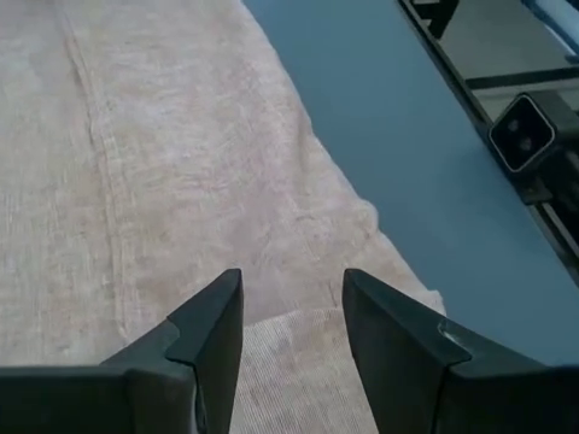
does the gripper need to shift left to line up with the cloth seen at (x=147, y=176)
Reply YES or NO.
YES.
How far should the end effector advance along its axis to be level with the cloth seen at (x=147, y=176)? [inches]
7.1 inches along the approach axis.
